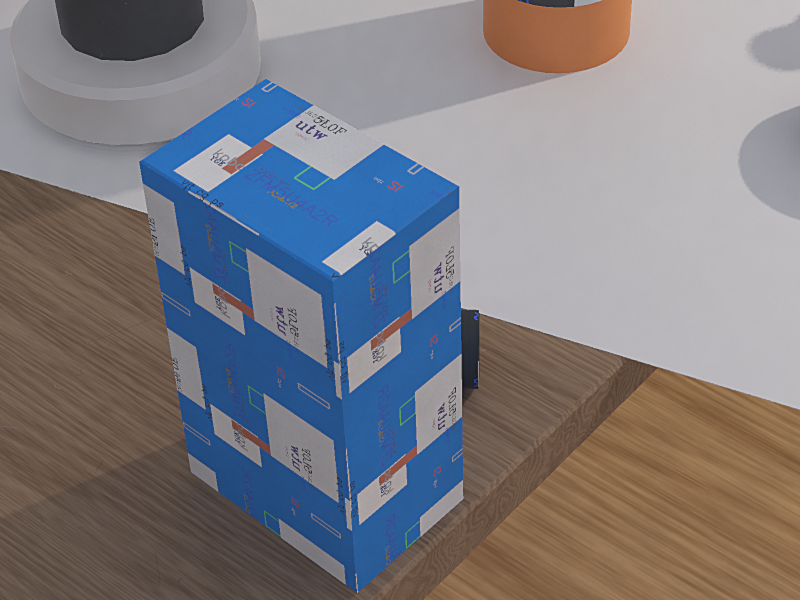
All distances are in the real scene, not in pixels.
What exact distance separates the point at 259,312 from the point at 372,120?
0.959 feet

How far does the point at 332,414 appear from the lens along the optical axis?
0.639 meters

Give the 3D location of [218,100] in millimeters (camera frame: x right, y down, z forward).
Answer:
(-88, -97, 902)

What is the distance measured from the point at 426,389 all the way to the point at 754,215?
24.8 centimetres

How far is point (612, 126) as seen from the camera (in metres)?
0.902

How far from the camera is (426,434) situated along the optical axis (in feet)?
2.252

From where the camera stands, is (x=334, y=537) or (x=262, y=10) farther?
(x=262, y=10)

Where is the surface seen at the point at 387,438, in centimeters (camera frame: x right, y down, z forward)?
(-0.4, 5.0, 66.5)

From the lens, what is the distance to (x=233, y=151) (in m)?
0.638

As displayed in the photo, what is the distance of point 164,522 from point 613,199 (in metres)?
0.269

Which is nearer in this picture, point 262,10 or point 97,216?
point 97,216

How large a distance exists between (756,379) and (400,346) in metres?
0.202

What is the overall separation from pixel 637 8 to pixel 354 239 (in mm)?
416

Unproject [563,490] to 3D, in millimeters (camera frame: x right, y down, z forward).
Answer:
(144, 168, 1639)

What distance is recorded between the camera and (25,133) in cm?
91.2

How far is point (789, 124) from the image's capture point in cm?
89.8

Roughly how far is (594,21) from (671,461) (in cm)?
80.9

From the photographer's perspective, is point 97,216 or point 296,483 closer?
point 296,483

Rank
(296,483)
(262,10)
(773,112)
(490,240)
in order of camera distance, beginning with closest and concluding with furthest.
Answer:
(296,483), (490,240), (773,112), (262,10)

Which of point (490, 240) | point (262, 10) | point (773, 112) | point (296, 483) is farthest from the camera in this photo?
point (262, 10)

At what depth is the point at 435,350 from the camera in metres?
0.662

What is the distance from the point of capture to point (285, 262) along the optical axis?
23.81 inches

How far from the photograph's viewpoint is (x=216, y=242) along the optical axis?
24.80 inches
